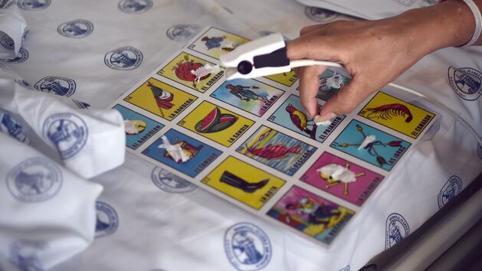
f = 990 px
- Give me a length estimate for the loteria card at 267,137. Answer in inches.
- 10.4 in
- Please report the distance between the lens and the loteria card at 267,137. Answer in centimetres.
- 90.2 cm
